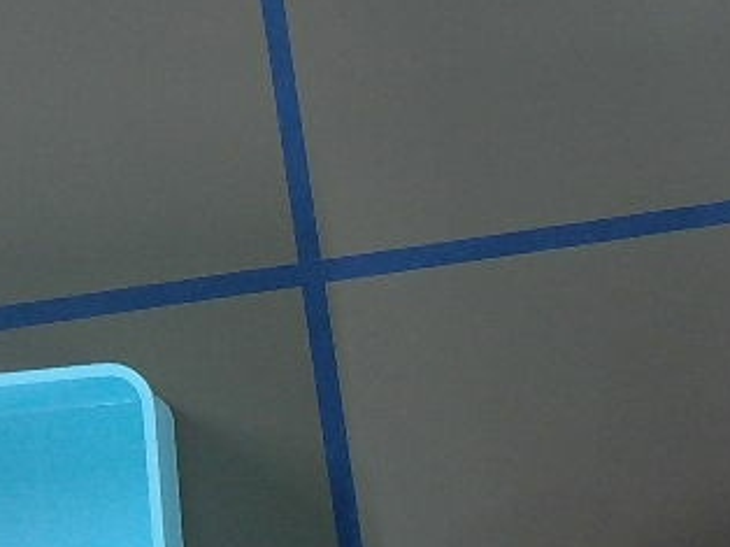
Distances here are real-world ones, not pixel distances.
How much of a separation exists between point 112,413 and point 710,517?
0.838ft

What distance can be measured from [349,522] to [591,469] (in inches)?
4.12

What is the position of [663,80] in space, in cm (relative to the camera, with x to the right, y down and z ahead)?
(13.4, -8.7, 47.9)

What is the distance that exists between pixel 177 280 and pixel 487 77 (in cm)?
16.2

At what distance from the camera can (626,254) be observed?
0.470 m

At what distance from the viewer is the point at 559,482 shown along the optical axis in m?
0.458

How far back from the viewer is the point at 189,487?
0.453 metres

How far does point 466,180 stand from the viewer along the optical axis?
47.2 centimetres

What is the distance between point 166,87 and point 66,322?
110 millimetres

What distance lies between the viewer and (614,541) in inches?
17.95

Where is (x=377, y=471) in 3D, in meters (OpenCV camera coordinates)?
(0.005, 0.083, 0.457)

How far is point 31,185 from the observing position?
1.529 ft

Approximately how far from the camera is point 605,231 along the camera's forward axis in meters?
0.471

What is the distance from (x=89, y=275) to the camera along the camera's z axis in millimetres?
462

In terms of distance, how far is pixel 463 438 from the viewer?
459 mm

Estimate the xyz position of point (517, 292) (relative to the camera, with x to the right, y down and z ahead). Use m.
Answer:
(0.066, 0.008, 0.467)

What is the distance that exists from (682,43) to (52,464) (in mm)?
329

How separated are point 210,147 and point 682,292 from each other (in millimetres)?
215

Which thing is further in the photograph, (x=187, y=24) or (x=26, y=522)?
(x=187, y=24)

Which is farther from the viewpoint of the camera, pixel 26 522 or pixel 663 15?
pixel 663 15
